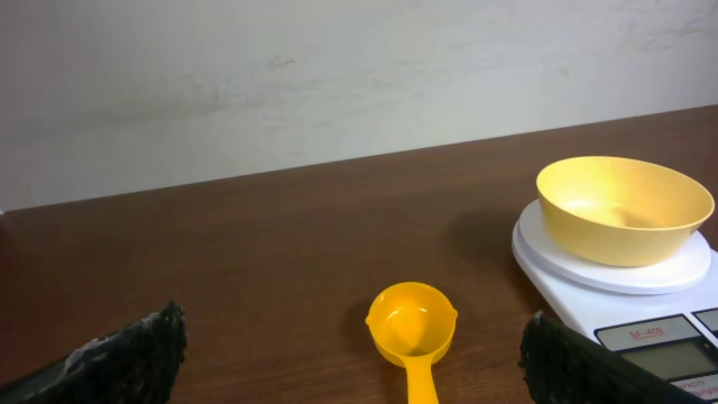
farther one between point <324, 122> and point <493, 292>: Point <324, 122>
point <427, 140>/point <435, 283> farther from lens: Point <427, 140>
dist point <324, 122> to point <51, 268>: 41 centimeters
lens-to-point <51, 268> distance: 44 centimeters
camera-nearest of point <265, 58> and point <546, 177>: Point <546, 177>
